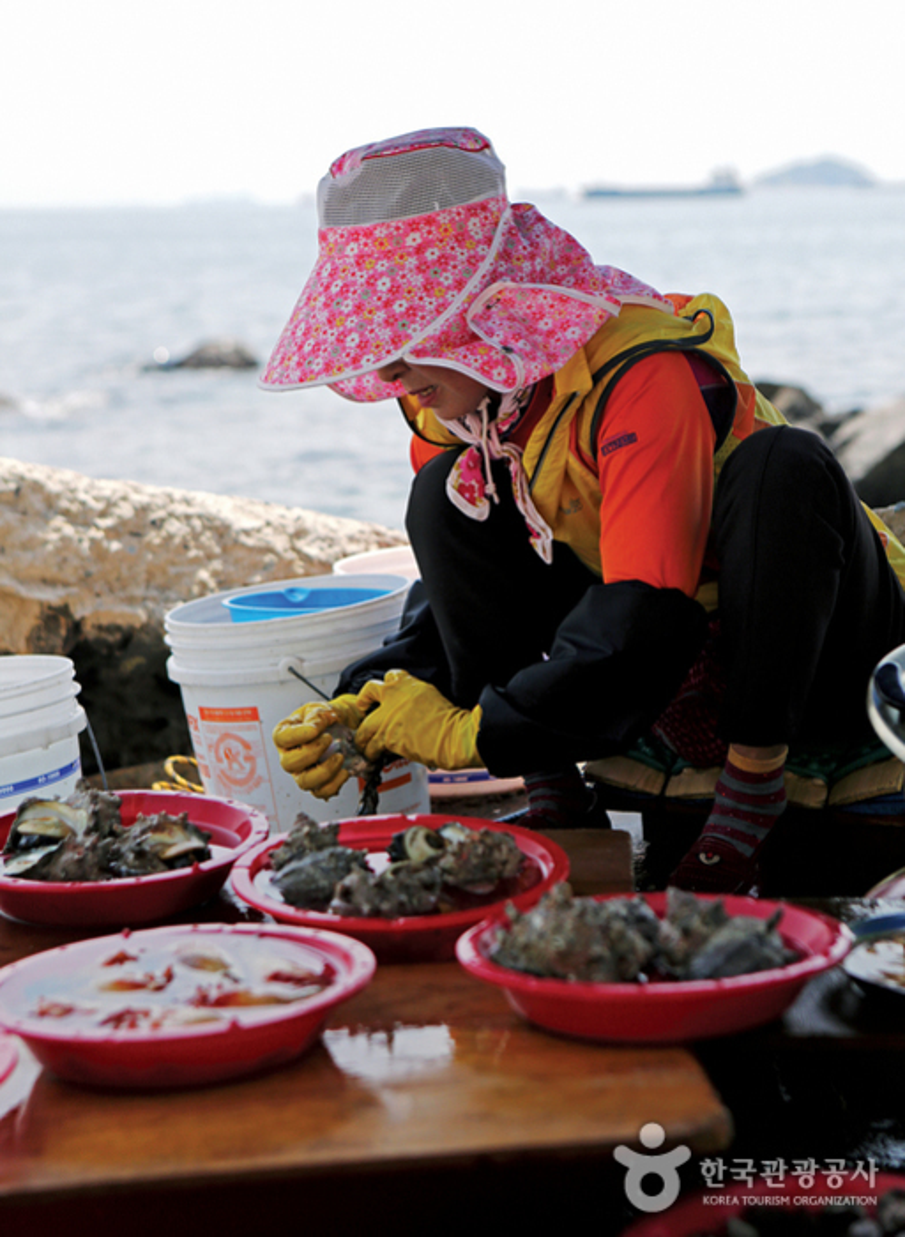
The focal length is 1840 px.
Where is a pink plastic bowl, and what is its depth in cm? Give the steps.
Pixel: (669, 997)
Endpoints: (474, 976), (842, 958)
Span in the image = √((842 - 474)² + (976 - 958)²) = 368 px
Actual span ≈ 29.0 cm
Depth = focal length × actual span / span in the image = 1840 × 29.0 / 368 = 145.0 cm
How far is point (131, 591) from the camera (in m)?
2.923
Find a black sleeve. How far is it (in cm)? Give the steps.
Pixel: (593, 681)
Endpoints: (486, 766), (695, 601)
Span in the image = √((695 - 486)² + (766 - 601)²) = 266 px
Actual span ≈ 27.9 cm
Depth = focal length × actual span / span in the image = 1840 × 27.9 / 266 = 193.0 cm
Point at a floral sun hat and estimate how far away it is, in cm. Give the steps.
Pixel: (439, 274)
Endpoints: (311, 274), (665, 299)
Span in the image = √((665 - 311)² + (299 - 274)²) = 355 px
Actual span ≈ 36.9 cm
Depth = focal length × actual span / span in the image = 1840 × 36.9 / 355 = 191.3 cm
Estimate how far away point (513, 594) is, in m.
2.206
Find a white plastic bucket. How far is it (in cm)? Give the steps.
Pixel: (271, 691)
Endpoints: (228, 592), (338, 819)
Span in the image = √((338 - 228)² + (819 - 592)²) = 252 px
Actual span ≈ 31.0 cm
Depth = focal length × actual span / span in the image = 1840 × 31.0 / 252 = 226.3 cm
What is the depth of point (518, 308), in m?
1.934
